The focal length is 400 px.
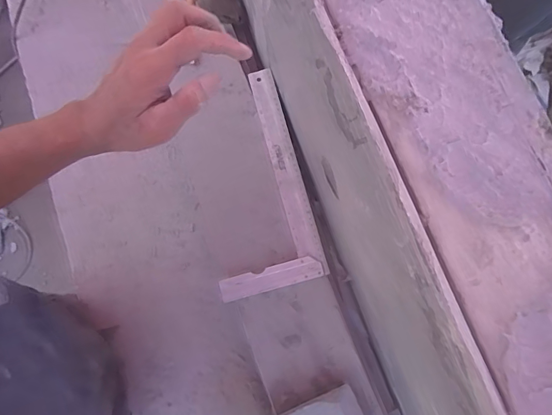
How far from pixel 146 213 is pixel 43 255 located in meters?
1.11

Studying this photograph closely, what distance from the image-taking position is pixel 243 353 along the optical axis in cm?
67.9

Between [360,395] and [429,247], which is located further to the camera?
[360,395]

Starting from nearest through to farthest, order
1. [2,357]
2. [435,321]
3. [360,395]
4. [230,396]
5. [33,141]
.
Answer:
[2,357] < [435,321] < [33,141] < [360,395] < [230,396]

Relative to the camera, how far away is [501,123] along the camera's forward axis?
32.9 cm

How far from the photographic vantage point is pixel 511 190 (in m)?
0.32

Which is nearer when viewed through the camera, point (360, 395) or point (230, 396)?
point (360, 395)

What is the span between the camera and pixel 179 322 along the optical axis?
69.1 cm

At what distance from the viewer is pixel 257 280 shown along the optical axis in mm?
610

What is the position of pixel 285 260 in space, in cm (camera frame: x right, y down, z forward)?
(1.5, 8.2, 61.9)

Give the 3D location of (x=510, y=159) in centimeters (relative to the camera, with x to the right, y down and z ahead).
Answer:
(19.0, -3.9, 32.3)

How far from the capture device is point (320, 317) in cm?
60.2

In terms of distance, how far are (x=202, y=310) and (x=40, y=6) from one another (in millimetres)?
722

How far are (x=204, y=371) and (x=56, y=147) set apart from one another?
46.4 cm

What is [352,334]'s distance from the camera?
24.10 inches

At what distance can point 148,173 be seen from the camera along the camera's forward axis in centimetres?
74.8

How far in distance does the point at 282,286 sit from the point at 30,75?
0.70m

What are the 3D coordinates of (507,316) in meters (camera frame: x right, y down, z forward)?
(0.173, 0.081, 0.299)

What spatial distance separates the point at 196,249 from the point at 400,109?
1.565ft

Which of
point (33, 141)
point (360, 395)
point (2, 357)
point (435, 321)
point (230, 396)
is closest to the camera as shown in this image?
point (2, 357)

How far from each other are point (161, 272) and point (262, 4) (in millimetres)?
466

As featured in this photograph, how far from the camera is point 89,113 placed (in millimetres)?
340

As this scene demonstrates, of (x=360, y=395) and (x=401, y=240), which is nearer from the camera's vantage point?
(x=401, y=240)
